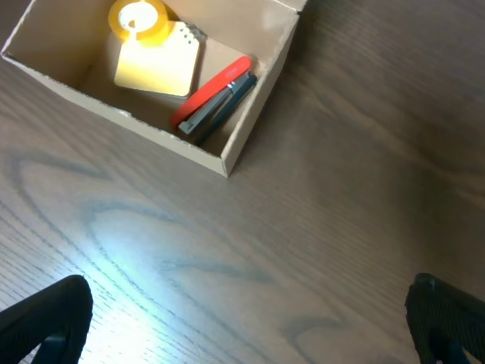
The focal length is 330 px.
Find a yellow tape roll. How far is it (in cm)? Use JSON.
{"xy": [139, 23], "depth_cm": 33.2}
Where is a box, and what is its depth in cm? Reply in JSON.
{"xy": [59, 43], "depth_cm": 29.2}
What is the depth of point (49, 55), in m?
0.286
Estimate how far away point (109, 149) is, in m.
0.339
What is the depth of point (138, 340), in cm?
31.8
